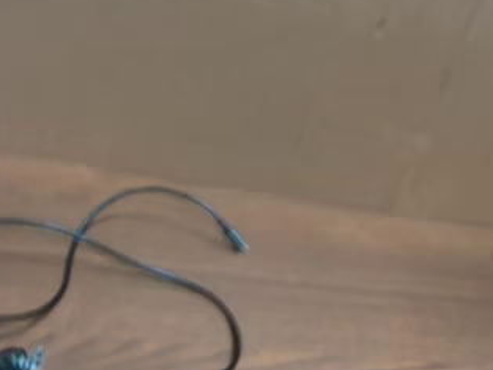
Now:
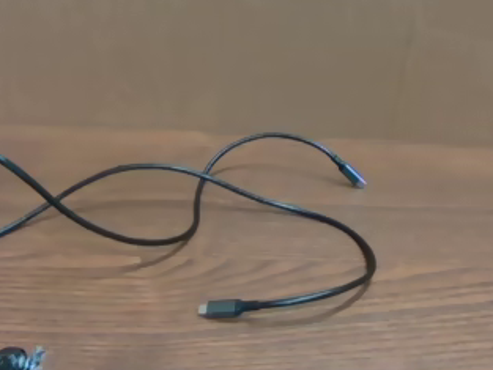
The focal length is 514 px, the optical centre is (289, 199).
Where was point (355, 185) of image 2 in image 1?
[237, 249]
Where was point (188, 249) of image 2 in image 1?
[51, 319]
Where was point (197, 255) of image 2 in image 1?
[60, 328]
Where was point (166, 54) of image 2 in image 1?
[58, 85]
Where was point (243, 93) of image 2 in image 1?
[138, 134]
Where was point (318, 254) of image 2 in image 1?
[187, 333]
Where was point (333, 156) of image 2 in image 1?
[219, 218]
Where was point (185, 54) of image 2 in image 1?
[79, 88]
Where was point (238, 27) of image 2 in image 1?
[139, 70]
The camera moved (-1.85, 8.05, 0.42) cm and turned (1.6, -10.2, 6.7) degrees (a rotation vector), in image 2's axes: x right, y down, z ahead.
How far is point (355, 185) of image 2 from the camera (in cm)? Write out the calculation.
Same point in image 1: (237, 249)
Lens distortion: small
With the camera's turn undone = (237, 249) rotated by (-1.6, 10.2, -6.7) degrees = (336, 264)
Disparity in y = 264 - 185 = 79 px
Pixels from centre = 264 - 199 = 65 px
Depth = (focal length * move down - pixels from centre * move ahead) / disparity = (514 * 8.05 - 65 * 0.42) / 79 = (4137.7 - 27.3) / 79 = 4110.4 / 79 = 52.0 cm
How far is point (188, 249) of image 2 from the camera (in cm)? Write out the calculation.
Same point in image 1: (51, 319)
Lens distortion: small
With the camera's turn undone = (51, 319) rotated by (-1.6, 10.2, -6.7) degrees = (168, 347)
Disparity in y = 347 - 249 = 98 px
Pixels from centre = 347 - 199 = 148 px
Depth = (focal length * move down - pixels from centre * move ahead) / disparity = (514 * 8.05 - 148 * 0.42) / 98 = (4137.7 - 62.16) / 98 = 4075.54 / 98 = 41.6 cm
